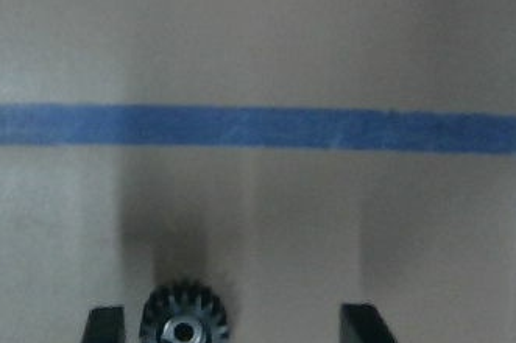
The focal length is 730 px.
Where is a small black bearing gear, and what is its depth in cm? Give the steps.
Location: (183, 326)
Edge pixels: (139, 331), (228, 331)
Size in the image = 228 - 139 = 89 px
Physical size ≈ 2.2 cm
Distance = focal length * physical size / size in the image = 730 * 2.2 / 89 = 18.0 cm
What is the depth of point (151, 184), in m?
0.180
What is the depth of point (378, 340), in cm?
13.7
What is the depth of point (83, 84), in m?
0.178
